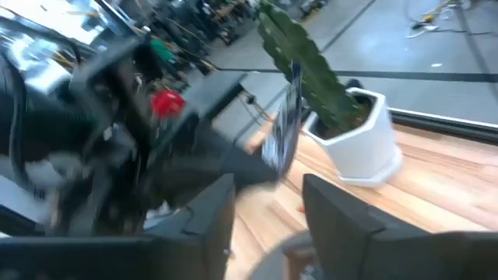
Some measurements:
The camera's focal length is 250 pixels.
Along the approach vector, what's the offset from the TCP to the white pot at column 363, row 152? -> 28.9 cm
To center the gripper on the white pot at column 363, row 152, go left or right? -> right
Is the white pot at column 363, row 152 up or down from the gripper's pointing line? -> down
